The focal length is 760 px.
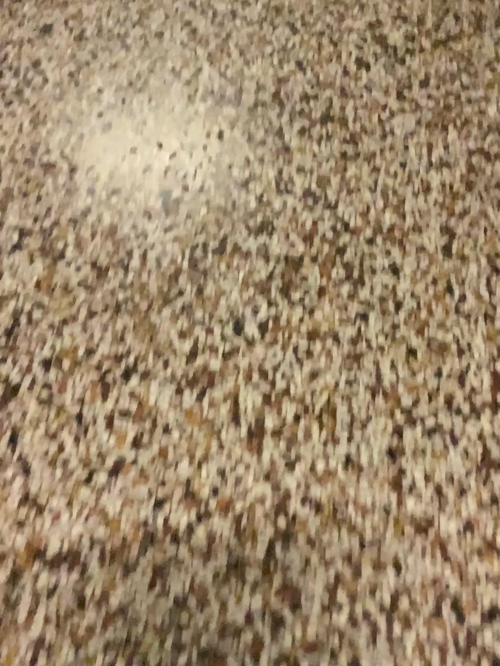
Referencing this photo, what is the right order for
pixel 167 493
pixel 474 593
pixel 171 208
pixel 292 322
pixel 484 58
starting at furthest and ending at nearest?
1. pixel 484 58
2. pixel 171 208
3. pixel 292 322
4. pixel 167 493
5. pixel 474 593

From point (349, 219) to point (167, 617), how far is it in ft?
2.52

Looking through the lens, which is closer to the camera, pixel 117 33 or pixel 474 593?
pixel 474 593

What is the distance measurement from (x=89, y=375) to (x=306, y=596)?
490mm

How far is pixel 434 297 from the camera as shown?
52.1 inches

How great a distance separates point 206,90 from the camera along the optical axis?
5.21 ft

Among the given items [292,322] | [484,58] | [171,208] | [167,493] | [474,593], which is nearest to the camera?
[474,593]

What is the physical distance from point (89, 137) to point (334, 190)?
498 mm

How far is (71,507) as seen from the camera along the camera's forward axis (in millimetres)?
1130

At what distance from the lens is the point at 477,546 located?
110 cm

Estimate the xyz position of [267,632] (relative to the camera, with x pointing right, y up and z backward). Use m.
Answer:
(0.02, -0.41, -1.04)

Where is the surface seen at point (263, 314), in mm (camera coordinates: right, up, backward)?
(24, 31, -1303)

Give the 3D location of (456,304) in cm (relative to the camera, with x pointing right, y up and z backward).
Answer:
(36, 5, -132)

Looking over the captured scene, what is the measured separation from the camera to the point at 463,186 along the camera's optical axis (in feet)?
4.78

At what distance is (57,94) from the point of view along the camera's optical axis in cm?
158

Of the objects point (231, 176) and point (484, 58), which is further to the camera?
point (484, 58)

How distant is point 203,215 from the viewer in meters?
1.41

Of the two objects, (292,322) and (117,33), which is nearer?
(292,322)

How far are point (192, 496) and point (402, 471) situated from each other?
1.06ft

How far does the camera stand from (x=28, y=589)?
107 cm

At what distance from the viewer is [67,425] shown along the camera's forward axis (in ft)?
3.93

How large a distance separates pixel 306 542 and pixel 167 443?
263 mm

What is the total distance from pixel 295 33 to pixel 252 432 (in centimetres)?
96
